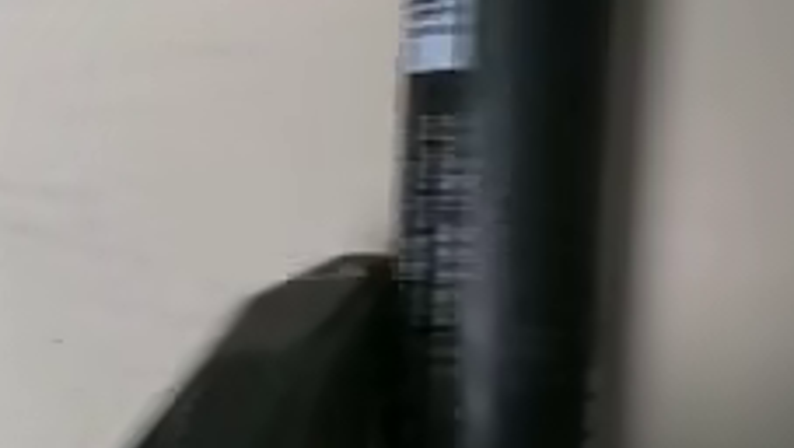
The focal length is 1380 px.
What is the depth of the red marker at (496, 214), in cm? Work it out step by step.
True size ~ 2.0 cm
Endpoints: (400, 210), (627, 221)
Size in pixels = sqrt((627 - 400)**2 + (221 - 210)**2) = 227 px
Distance from the camera = focal length * true size / size in pixels = 1380 * 2.0 / 227 = 12.2 cm
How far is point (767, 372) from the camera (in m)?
0.118
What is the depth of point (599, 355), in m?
0.118
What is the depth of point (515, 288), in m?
0.113
